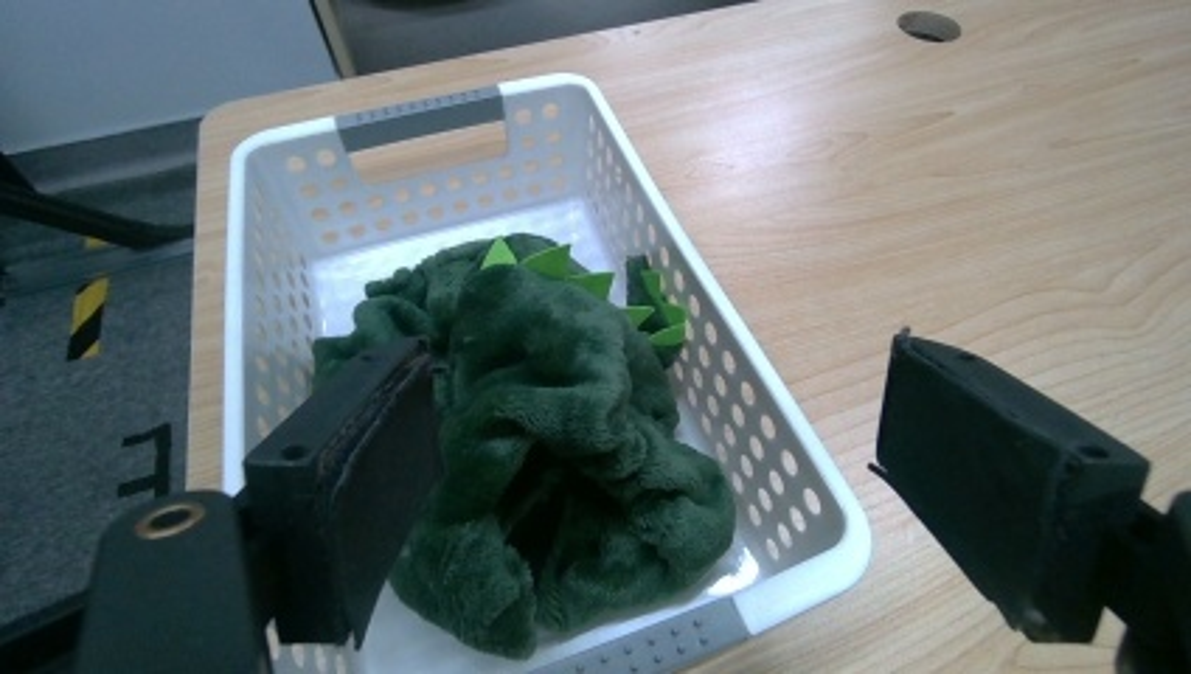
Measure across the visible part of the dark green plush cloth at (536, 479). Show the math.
Real size ≈ 16.2 cm
Opposite edges: (441, 253), (596, 620)
Apparent size = √((596 − 441)² + (620 − 253)²) = 398 px
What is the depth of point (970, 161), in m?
0.385
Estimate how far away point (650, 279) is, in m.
0.256
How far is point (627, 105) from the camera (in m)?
0.420
